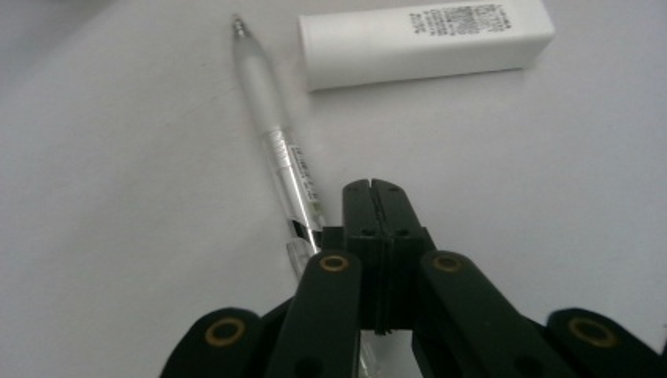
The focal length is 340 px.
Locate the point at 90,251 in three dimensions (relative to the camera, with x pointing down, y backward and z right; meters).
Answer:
(0.019, -0.107, -0.077)

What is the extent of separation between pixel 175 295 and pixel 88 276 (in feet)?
0.091

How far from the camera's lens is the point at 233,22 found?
0.136 meters

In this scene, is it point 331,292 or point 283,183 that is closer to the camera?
point 331,292

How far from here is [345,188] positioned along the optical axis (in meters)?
0.101

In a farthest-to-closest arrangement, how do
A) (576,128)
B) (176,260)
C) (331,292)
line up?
(576,128)
(176,260)
(331,292)

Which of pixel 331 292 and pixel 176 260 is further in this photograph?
pixel 176 260

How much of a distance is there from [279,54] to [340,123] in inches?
1.50

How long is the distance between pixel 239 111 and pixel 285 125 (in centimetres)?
1.8

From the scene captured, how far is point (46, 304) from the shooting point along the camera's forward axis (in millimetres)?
101

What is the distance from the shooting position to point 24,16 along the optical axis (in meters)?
0.133

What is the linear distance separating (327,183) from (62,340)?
92 millimetres

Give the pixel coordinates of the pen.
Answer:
(276,145)

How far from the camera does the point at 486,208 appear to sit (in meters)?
0.116

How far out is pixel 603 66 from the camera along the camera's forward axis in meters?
0.137

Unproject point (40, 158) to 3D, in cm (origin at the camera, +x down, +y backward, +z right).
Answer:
(-1.1, -11.5, -10.0)

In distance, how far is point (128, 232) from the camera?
0.109 metres

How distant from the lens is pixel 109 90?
12.5cm
